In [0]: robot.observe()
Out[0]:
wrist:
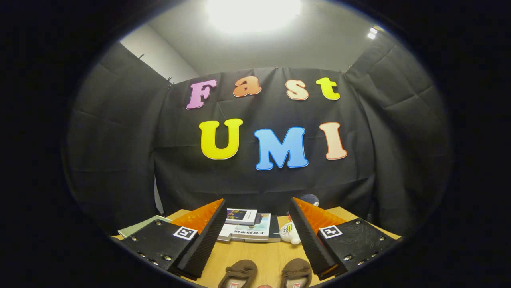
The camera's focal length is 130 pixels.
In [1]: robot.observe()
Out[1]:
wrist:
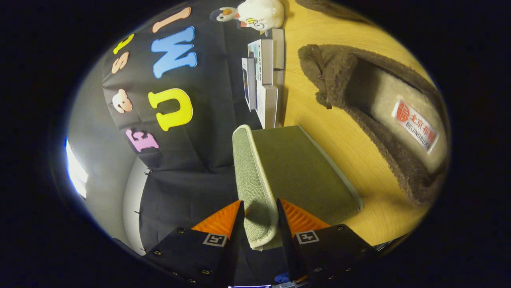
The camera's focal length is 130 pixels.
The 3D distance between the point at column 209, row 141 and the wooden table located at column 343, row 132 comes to 0.95m.
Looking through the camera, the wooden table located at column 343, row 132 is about 0.18m away.
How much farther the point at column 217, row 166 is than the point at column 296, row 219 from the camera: 1.09m.
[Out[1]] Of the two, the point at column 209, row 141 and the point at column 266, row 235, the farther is the point at column 209, row 141.
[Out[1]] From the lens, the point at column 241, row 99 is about 0.76m away.
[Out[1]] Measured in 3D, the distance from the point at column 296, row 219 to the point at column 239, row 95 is 0.80m.
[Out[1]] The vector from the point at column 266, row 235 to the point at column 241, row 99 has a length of 0.81m.
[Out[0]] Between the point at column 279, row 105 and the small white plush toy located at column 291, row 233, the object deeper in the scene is the point at column 279, row 105.
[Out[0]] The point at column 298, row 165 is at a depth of 0.85m.
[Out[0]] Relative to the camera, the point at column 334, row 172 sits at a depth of 0.80m.
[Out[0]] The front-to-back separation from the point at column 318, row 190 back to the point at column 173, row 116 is 0.18m.
